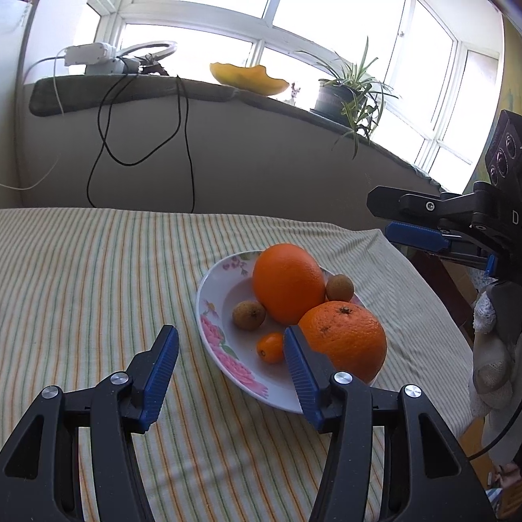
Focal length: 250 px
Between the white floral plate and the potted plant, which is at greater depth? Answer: The potted plant.
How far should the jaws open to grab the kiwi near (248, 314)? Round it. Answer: 3 cm.
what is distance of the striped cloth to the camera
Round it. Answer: 21 cm.
